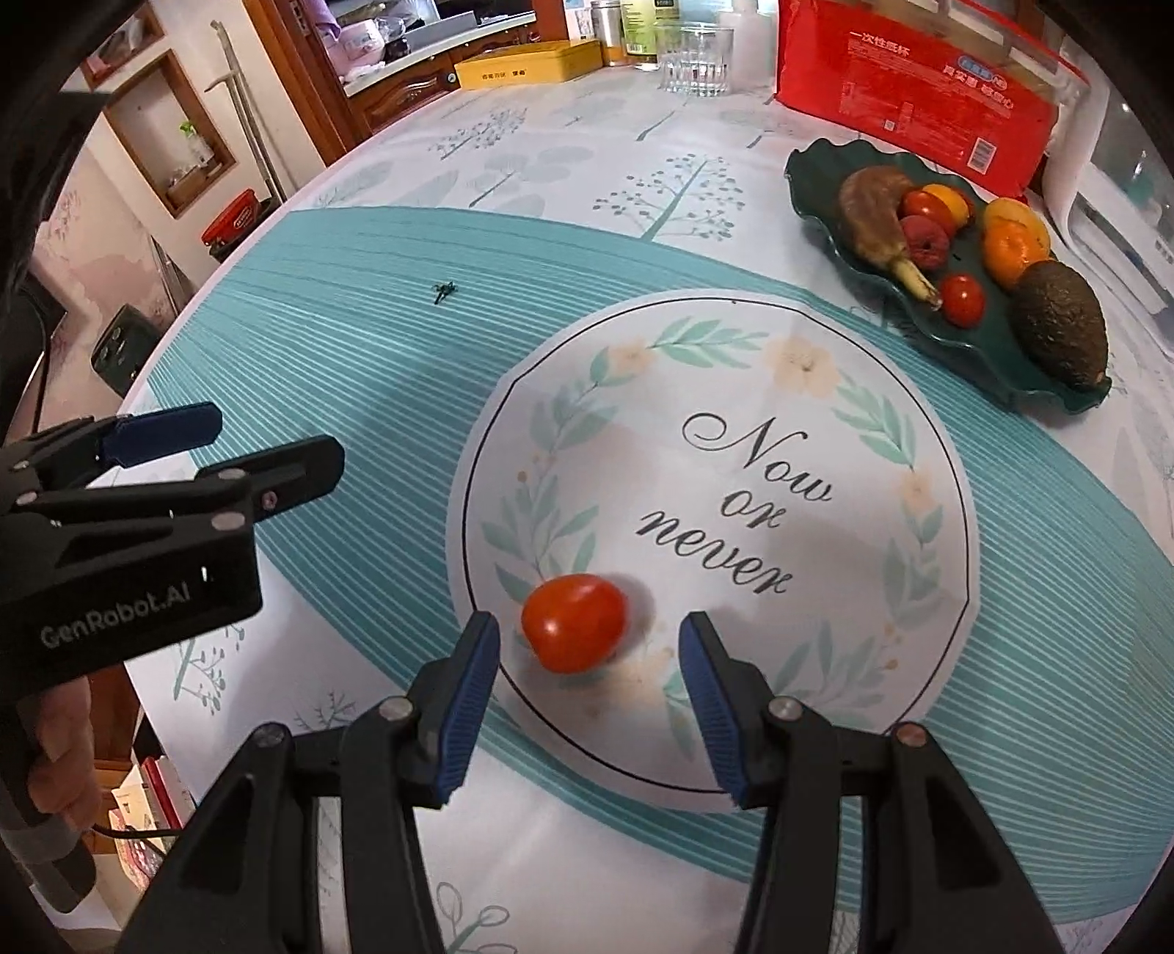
farther from viewpoint the shiny red tomato at column 577, row 617 vs the scalloped dark green plate	scalloped dark green plate
width (the shiny red tomato at column 577, row 617) (cm)	3
the shiny red tomato at column 577, row 617–the scalloped dark green plate at column 813, row 166 distance (cm)	28
